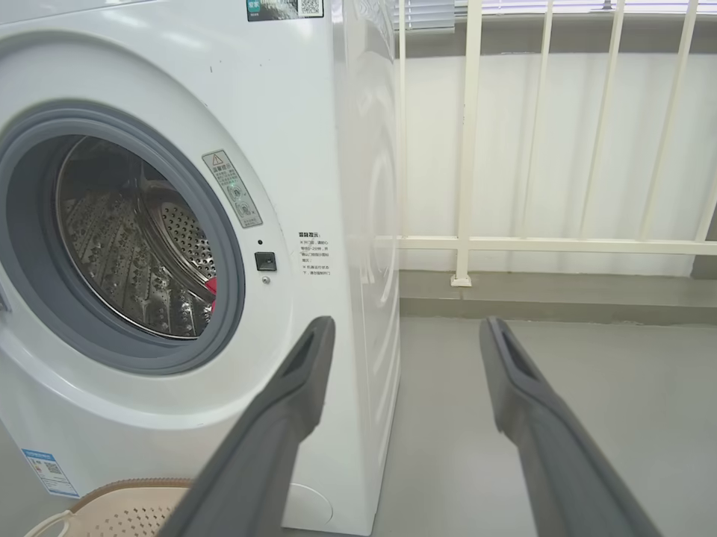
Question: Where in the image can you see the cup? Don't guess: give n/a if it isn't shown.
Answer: n/a

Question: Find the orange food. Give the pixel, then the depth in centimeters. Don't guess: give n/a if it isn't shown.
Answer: n/a

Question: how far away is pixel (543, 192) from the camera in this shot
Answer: 113.7 centimetres

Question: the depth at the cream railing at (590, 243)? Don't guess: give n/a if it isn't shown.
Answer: 109.5 centimetres

